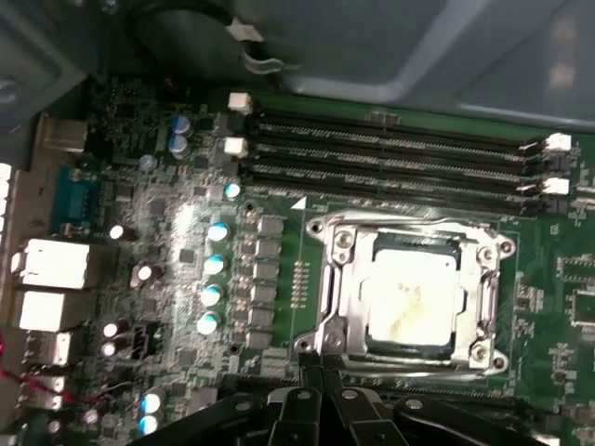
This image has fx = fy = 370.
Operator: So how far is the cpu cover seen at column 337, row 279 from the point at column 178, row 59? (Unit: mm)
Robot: 119 millimeters.
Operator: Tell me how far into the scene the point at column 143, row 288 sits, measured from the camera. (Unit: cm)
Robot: 17 centimeters.
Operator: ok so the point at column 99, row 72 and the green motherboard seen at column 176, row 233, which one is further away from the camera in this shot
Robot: The green motherboard seen at column 176, row 233.
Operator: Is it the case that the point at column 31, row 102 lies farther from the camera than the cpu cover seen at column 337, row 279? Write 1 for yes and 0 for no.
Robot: 0
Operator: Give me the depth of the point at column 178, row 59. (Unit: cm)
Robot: 16 centimeters.
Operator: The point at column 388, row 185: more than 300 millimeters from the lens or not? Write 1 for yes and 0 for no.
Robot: 0
